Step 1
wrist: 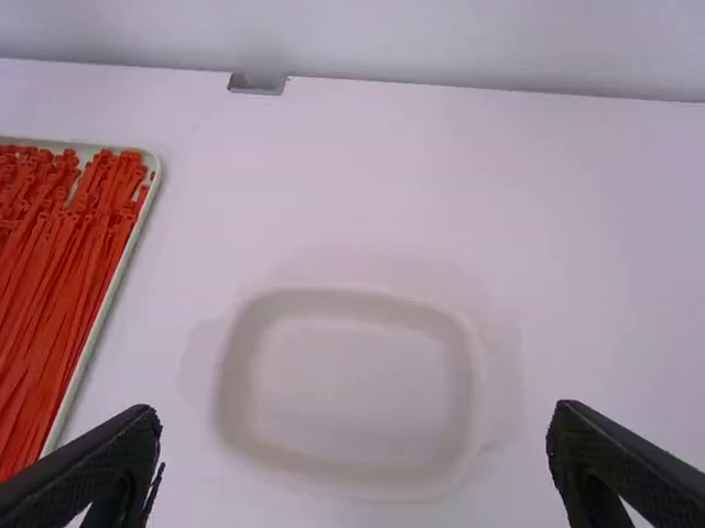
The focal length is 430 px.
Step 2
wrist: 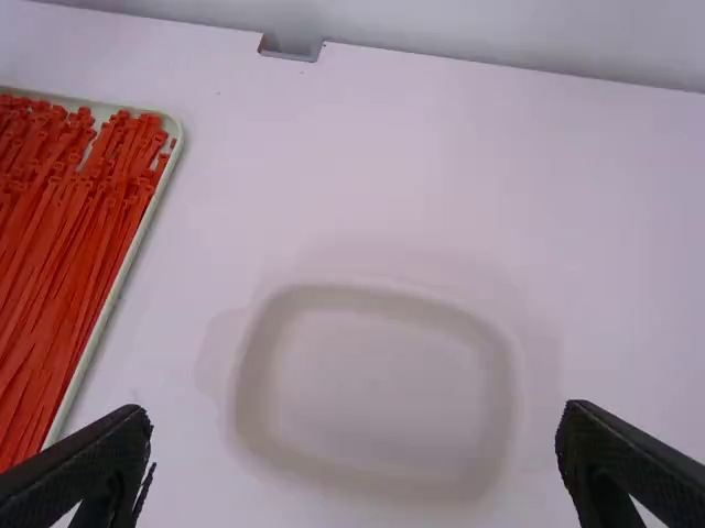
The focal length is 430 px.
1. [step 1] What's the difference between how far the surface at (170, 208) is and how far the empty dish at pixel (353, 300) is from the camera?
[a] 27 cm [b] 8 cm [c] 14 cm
[b] 8 cm
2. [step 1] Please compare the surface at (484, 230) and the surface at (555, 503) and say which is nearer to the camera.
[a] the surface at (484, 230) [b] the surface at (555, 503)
[b] the surface at (555, 503)
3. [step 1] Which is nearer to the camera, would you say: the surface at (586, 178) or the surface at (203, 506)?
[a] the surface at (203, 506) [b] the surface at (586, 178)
[a] the surface at (203, 506)
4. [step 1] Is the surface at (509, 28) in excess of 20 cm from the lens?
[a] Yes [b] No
[a] Yes
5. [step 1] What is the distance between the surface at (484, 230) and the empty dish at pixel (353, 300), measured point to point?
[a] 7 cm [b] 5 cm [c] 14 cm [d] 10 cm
[c] 14 cm
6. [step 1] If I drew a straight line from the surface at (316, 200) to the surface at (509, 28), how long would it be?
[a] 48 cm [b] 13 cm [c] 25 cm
[c] 25 cm
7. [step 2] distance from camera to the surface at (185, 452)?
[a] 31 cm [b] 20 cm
[a] 31 cm
